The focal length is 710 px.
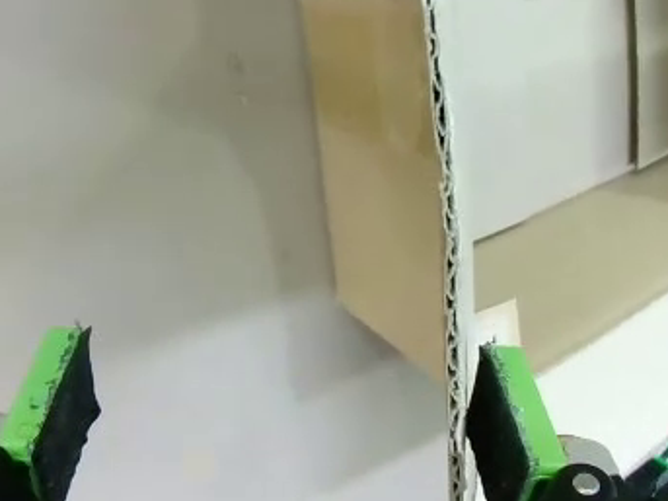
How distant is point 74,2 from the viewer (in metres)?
0.244

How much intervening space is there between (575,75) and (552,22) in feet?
0.122

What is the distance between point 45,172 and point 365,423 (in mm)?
227

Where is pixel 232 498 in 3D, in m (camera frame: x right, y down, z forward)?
(-0.052, 0.135, 0.365)

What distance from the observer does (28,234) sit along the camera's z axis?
0.265 meters

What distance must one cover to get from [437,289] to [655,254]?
157mm

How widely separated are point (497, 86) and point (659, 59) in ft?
0.490

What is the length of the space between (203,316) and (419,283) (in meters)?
0.105

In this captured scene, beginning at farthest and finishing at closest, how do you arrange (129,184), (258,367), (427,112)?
(258,367)
(129,184)
(427,112)

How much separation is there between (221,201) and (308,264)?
57 millimetres

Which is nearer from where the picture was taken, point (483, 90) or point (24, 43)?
point (24, 43)

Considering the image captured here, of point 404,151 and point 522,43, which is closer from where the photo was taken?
point 404,151

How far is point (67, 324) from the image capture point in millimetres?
286

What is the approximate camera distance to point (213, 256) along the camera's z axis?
311mm

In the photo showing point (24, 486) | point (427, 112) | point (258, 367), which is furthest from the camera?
point (258, 367)

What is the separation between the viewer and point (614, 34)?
39.4cm

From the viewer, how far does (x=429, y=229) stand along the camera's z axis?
0.251 m

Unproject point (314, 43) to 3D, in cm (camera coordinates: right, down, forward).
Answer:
(-0.7, -8.7, 28.9)

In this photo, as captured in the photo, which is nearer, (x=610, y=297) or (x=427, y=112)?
(x=427, y=112)

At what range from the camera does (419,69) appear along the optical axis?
0.736ft

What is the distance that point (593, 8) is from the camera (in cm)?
37.9

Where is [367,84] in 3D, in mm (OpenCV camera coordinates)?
(13, -62, 262)

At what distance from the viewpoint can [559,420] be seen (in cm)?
29.8
